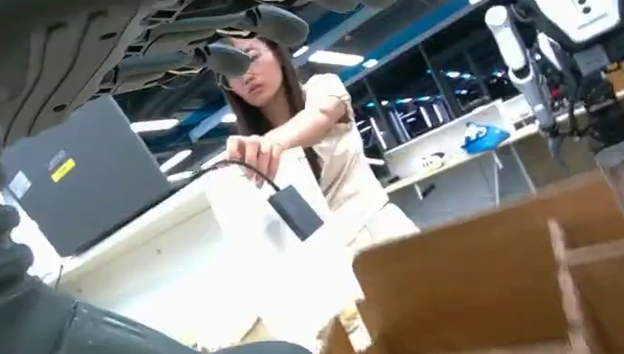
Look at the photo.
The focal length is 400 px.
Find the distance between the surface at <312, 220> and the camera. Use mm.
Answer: roughly 468 mm
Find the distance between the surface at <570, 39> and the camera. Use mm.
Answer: roughly 1817 mm
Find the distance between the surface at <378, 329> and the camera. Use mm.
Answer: roughly 202 mm
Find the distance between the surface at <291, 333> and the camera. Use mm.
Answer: roughly 455 mm
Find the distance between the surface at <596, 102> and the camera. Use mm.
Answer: roughly 1849 mm
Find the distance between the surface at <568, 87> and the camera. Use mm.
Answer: roughly 1909 mm
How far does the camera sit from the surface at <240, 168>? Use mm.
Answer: roughly 491 mm
